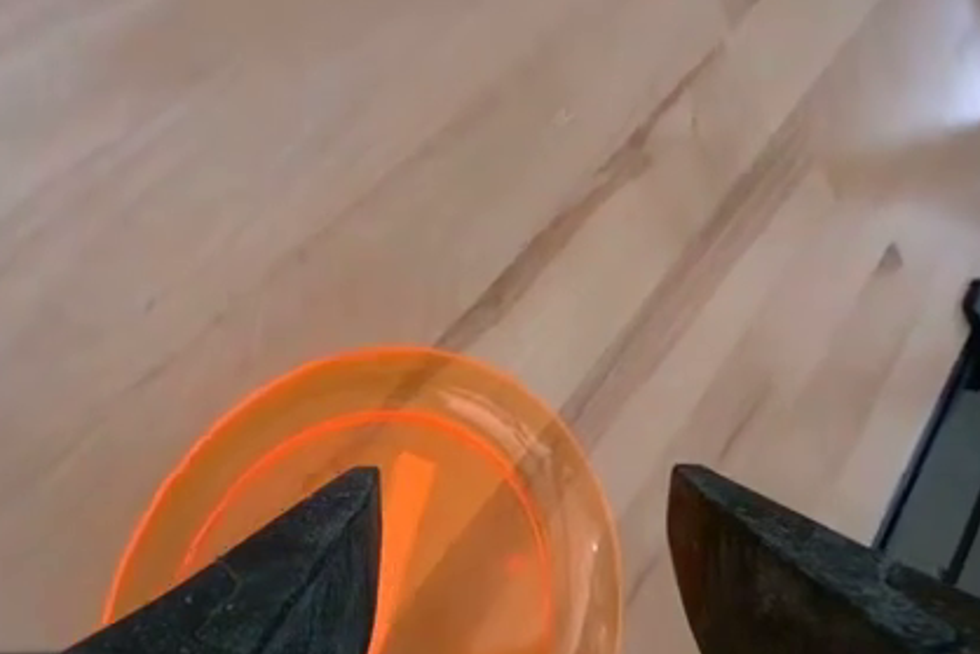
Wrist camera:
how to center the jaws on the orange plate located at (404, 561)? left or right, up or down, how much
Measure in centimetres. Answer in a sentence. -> 2.6 cm to the left and 6.6 cm down should do it.
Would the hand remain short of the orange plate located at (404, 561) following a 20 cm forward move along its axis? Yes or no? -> No.
